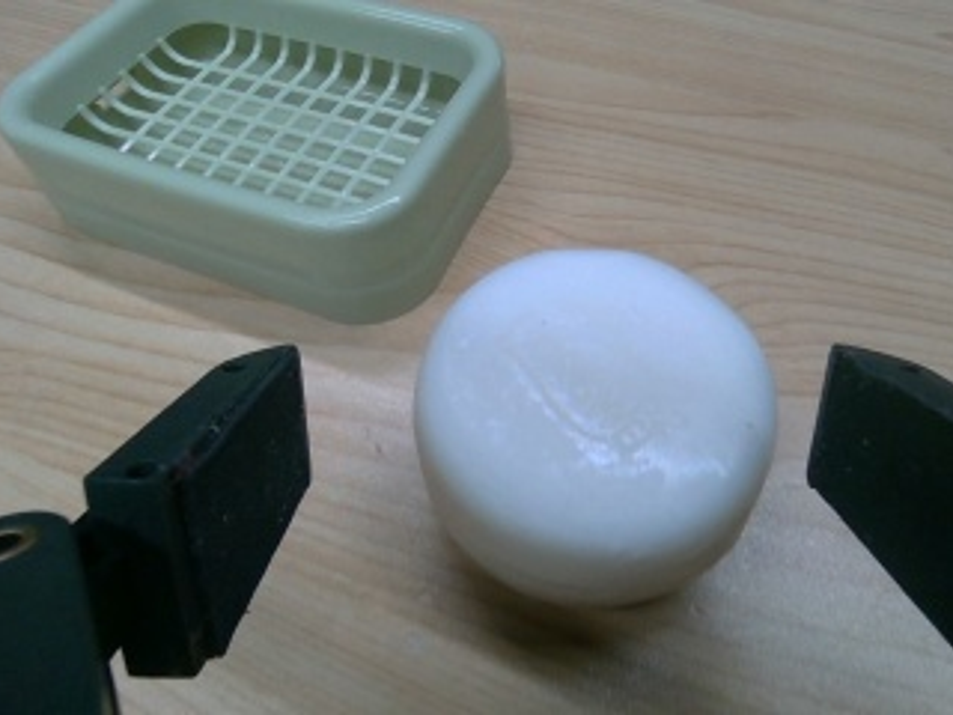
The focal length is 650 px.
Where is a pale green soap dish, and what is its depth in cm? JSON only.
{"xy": [260, 141], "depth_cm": 18.2}
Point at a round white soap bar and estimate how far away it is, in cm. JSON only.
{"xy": [597, 427], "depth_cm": 10.7}
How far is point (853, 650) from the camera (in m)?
0.122
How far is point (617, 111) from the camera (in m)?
0.207
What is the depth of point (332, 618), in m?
0.128
